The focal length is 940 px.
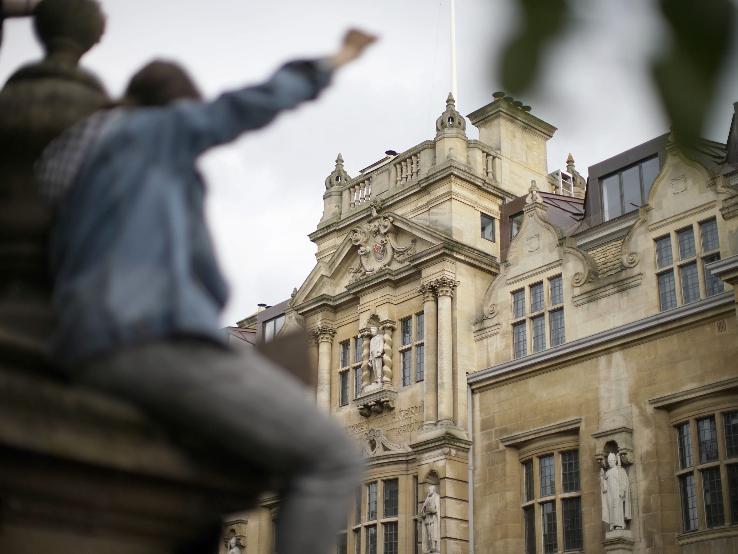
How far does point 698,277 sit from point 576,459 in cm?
449

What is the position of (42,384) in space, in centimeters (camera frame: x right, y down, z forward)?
(-83, 27, 241)

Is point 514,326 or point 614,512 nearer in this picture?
point 614,512

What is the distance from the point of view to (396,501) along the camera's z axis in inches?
887

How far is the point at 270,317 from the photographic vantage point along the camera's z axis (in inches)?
1308

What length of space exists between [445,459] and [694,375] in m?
6.03

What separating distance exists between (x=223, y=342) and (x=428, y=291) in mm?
20772

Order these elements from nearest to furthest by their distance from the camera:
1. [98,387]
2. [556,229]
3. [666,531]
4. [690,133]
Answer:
[690,133] → [98,387] → [666,531] → [556,229]

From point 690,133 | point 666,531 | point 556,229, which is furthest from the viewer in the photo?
point 556,229

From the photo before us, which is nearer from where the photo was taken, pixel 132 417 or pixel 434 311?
pixel 132 417

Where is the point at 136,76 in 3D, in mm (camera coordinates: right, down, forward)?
(-718, -618, 2909)

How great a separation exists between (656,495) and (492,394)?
500cm

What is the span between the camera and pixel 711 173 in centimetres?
140

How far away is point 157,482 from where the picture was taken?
8.17ft

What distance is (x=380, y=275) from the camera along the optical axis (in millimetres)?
24378

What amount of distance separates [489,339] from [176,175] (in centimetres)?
2031

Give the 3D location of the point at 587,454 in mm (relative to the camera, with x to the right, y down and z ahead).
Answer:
(4439, 3606, 19237)

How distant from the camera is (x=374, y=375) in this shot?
2391cm

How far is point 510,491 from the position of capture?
20.6 meters

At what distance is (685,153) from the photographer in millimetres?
1175

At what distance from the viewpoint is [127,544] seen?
249cm

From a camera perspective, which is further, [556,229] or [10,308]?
[556,229]

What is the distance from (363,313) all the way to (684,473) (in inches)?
384
